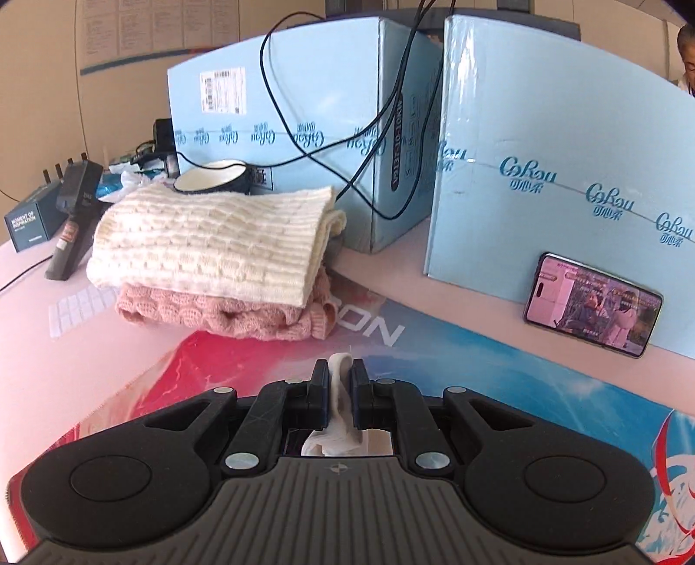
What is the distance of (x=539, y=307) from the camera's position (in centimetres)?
28.5

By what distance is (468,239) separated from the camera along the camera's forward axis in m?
0.312

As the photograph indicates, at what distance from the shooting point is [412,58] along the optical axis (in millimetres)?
283

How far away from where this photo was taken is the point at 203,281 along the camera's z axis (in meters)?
0.236

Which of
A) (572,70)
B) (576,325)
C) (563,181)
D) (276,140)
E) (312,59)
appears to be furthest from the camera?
(276,140)

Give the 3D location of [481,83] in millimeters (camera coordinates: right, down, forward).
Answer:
(128, -181, 222)

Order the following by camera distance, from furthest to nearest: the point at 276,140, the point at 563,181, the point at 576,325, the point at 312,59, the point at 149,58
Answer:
1. the point at 149,58
2. the point at 276,140
3. the point at 312,59
4. the point at 576,325
5. the point at 563,181

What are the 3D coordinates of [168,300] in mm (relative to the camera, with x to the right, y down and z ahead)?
(-146, 9, 256)

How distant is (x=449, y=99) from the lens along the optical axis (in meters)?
0.245

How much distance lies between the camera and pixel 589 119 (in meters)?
0.188

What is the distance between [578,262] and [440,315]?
15.6cm

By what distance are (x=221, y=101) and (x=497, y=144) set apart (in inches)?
16.21

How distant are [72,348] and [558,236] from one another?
0.538 metres

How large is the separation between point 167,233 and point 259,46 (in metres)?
0.280

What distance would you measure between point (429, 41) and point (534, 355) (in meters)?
0.364

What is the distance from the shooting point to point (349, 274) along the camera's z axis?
37.3 cm

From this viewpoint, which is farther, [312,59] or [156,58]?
[156,58]

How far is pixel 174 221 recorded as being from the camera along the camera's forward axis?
0.913 feet

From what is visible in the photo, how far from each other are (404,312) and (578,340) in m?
0.191

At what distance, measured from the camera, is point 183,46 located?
1.487 metres

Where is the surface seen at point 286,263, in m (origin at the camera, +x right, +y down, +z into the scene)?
(-0.038, -0.020, 0.244)

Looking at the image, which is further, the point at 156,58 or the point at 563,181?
the point at 156,58

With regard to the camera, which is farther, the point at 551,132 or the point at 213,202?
the point at 213,202
